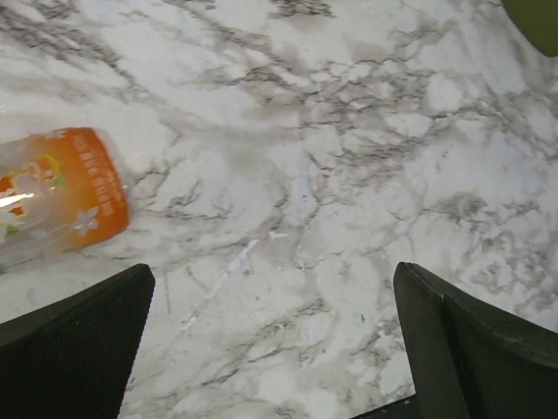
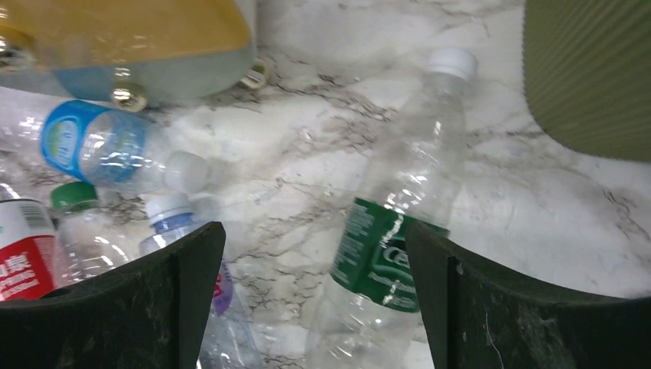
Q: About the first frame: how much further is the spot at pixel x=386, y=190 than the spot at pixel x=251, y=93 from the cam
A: 9 cm
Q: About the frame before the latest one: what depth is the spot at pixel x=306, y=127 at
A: 37 cm
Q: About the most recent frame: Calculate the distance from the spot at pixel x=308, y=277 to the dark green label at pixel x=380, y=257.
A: 9 cm
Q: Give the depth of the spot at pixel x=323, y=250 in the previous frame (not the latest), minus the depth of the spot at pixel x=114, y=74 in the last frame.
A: 16 cm
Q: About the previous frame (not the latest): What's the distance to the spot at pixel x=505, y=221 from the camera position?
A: 56 cm
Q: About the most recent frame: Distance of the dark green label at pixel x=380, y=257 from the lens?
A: 20 cm
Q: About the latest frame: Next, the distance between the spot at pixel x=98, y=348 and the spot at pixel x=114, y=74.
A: 20 cm
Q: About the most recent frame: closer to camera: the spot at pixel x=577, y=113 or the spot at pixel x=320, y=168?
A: the spot at pixel x=577, y=113
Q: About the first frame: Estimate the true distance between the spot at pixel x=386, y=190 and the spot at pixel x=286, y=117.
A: 14 cm
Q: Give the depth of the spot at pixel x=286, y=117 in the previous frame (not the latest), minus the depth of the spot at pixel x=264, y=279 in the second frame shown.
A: 9 cm
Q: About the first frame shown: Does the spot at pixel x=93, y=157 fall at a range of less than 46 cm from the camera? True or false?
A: true
